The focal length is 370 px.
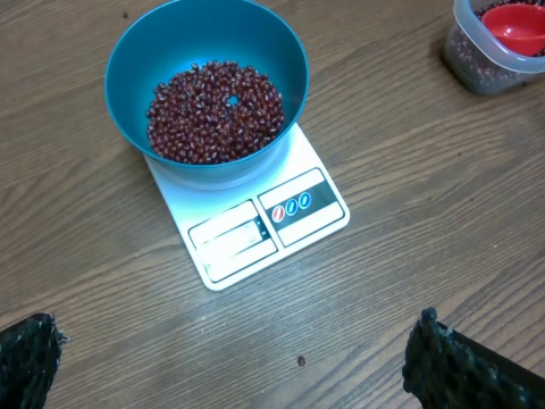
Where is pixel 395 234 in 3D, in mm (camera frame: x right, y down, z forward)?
(119, 29, 372)

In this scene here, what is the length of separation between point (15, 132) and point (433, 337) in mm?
449

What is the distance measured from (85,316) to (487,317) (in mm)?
369

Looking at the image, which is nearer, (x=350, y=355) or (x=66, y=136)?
(x=350, y=355)

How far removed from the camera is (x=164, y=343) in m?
0.32

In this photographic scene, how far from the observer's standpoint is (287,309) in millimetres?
342

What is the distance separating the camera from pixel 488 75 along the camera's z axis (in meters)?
0.39

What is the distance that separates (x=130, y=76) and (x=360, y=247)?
26.7 centimetres

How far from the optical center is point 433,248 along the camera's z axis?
37.0 centimetres

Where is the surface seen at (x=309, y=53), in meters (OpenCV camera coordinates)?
(0.042, -0.176, 0.437)

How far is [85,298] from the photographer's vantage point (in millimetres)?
331

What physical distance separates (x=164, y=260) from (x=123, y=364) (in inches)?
3.85

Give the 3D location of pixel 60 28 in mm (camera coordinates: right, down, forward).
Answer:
(-262, -217, 431)

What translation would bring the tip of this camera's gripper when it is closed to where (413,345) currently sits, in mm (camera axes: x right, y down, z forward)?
(47, 4, 7)

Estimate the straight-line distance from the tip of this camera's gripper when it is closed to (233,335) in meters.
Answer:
0.25

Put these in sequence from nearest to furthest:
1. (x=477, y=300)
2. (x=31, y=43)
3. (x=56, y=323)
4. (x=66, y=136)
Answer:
1. (x=56, y=323)
2. (x=477, y=300)
3. (x=66, y=136)
4. (x=31, y=43)

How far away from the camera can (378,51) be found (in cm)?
44.4

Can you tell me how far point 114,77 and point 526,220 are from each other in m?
0.41

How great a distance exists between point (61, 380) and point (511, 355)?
1.307 feet

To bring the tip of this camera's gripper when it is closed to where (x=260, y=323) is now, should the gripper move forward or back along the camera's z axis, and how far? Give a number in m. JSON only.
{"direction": "forward", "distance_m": 0.241}

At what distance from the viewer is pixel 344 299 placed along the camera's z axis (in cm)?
34.8

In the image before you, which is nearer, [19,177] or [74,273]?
[74,273]

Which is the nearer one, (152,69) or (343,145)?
(152,69)

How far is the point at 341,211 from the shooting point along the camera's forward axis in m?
0.36

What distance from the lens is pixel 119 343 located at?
0.32 metres

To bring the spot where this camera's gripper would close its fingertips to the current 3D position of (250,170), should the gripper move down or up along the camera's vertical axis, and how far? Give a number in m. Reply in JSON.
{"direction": "up", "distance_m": 0.063}

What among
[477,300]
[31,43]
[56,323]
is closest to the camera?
[56,323]
